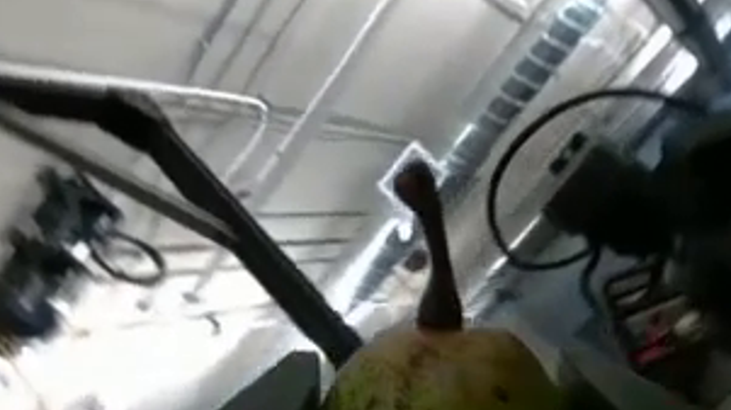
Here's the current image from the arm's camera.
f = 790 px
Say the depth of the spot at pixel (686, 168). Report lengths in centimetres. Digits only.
41.4
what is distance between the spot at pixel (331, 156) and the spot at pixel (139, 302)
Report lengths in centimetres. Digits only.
123.6
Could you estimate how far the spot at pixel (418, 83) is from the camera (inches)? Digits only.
159.5
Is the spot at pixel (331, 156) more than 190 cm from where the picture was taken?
yes
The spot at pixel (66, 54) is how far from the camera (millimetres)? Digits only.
2557
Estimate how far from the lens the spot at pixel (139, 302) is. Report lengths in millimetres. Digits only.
3339
